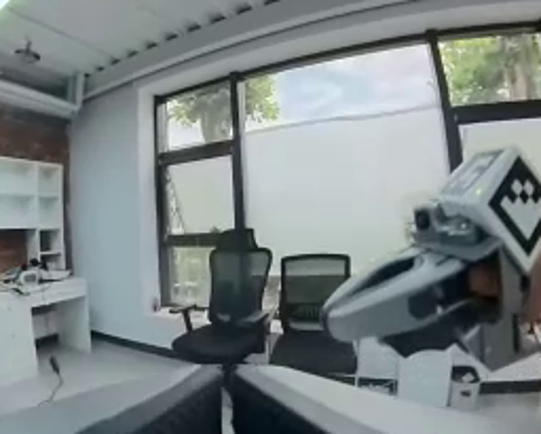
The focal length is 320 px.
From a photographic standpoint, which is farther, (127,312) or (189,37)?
(127,312)

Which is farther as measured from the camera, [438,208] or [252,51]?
[252,51]

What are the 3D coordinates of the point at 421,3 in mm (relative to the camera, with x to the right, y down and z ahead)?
(1134, -1516, 1976)

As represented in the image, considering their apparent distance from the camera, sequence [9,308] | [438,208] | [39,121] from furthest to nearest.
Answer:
[39,121], [9,308], [438,208]

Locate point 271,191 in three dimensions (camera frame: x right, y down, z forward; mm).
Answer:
(12, -216, 2725)

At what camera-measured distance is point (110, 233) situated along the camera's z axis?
2.93 m

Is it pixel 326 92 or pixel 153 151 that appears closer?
pixel 326 92

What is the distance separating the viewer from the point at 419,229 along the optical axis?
26.3cm

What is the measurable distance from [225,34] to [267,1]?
0.43 metres

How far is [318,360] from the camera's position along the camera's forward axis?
1.73m

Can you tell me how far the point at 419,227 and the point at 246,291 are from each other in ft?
6.86

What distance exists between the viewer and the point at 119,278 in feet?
9.51

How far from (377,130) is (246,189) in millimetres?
1197

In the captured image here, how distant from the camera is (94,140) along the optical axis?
9.896 ft

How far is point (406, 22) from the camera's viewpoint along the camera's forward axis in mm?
2096

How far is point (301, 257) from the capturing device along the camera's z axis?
2.27 meters

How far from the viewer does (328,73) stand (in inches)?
100.23

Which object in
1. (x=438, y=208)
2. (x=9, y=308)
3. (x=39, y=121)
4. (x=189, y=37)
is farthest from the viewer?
(x=39, y=121)

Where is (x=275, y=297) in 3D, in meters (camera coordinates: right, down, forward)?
(0.052, 0.687, 2.700)

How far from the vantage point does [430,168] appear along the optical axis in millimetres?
2310

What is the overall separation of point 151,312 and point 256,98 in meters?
2.23

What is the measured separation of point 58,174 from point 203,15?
2111 mm

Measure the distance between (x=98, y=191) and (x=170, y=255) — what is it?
1.01m
